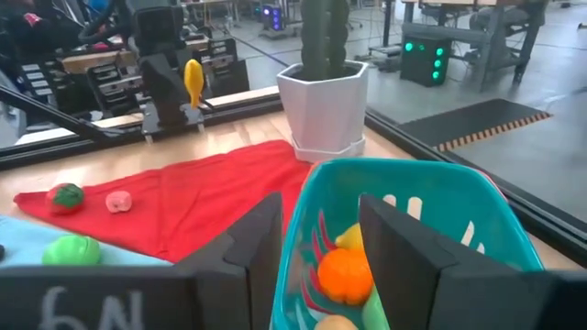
the point at (510, 26) depth value: 2.88 m.
lens-to-point at (358, 288) distance: 0.26 m.
larger camera distance the point at (393, 82) or the point at (425, 266): The point at (393, 82).
the point at (393, 82) ↔ the point at (50, 88) distance: 3.21 m.
the point at (69, 144) distance to camera: 0.60 m.
the point at (50, 88) distance from viewpoint: 1.69 m.
